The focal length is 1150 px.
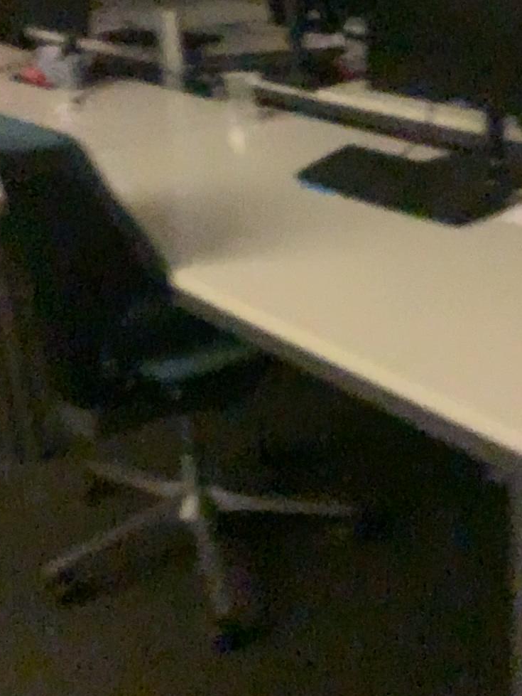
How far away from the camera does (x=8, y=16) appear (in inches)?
142

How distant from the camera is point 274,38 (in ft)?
11.9

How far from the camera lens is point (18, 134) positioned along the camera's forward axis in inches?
74.5

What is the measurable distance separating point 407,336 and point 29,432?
1.48 meters

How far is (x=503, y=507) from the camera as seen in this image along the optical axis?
2.20m

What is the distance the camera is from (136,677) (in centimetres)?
214

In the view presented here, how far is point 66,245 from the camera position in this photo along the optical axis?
194cm

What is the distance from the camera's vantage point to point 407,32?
2.26 metres

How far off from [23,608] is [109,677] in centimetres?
29

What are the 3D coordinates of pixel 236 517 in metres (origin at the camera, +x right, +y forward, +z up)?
(-0.05, 2.49, -0.36)

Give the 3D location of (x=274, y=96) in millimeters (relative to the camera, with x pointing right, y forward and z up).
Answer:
(35, 2988, 662)

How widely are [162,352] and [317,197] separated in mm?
431

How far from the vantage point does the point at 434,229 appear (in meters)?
2.03

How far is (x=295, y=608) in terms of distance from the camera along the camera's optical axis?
227 cm

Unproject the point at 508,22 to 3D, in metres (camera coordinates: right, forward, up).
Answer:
(0.45, 2.05, 0.60)
